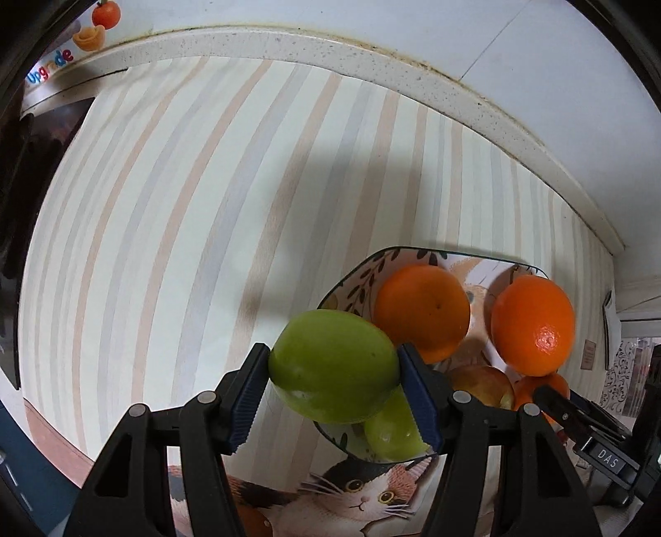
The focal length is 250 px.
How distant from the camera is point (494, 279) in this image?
185mm

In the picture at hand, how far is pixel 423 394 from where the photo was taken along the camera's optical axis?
79 millimetres

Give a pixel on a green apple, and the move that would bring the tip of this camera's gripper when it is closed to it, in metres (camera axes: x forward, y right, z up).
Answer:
(332,368), offset (-0.035, 0.000, 0.000)

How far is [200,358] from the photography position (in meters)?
0.156

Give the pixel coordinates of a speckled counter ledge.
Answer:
[289, 46]

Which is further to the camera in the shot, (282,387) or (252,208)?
(252,208)

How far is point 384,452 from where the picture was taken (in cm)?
12.5

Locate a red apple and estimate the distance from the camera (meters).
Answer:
(483, 384), 0.133 meters

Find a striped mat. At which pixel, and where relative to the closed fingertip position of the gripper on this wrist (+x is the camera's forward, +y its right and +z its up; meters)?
[186,227], offset (0.034, -0.109, 0.074)

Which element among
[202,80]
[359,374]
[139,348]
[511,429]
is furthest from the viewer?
[202,80]

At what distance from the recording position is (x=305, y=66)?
0.197 meters

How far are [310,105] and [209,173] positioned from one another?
11.0cm

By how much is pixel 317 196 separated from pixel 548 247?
0.288 meters

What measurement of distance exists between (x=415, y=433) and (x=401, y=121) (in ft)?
0.848

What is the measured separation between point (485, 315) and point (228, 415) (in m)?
0.207

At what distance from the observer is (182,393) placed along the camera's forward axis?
0.150 metres

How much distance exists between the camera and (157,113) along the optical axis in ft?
0.542

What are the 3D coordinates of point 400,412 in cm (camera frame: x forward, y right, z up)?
(12.3, 3.8, -7.3)

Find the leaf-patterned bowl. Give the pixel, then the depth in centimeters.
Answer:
[351,285], 15.5 centimeters

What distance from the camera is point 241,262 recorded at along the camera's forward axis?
6.67 inches

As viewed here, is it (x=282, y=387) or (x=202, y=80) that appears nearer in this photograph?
(x=282, y=387)

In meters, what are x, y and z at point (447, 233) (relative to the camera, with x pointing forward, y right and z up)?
(0.201, 0.099, 0.041)
